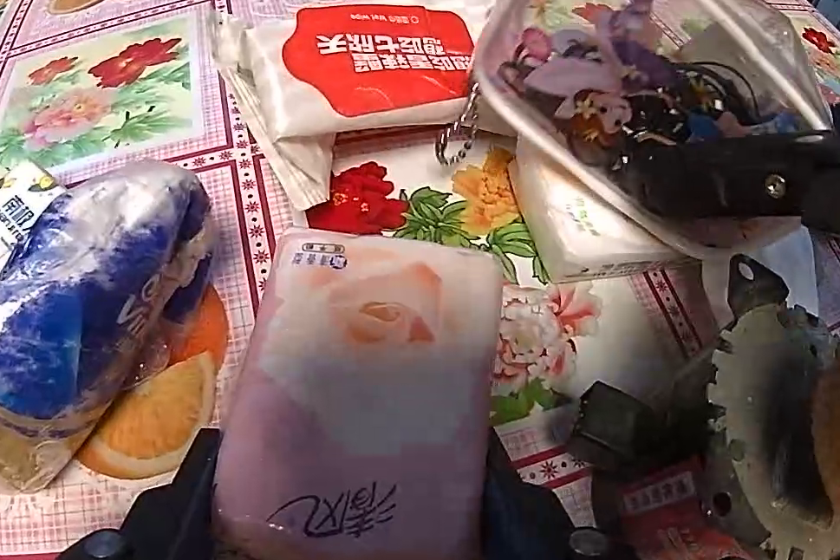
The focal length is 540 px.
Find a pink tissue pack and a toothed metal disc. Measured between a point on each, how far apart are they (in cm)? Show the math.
Pink tissue pack: at (361, 391), depth ~ 10.8 cm
Toothed metal disc: at (760, 410), depth ~ 7.6 cm
Offset in the image plane ~ 7.5 cm
Depth offset = 10.8 - 7.6 = 3.2 cm
Total distance = sqrt(offset in the image plane**2 + depth offset**2) = sqrt(7.5**2 + 3.2**2) = 8.2 cm
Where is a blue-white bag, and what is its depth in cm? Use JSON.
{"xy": [84, 323], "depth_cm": 10.2}
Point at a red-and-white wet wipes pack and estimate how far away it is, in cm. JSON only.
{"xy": [371, 72], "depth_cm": 14.6}
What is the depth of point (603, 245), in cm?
14.2
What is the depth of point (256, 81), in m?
0.141
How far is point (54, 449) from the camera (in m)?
0.110
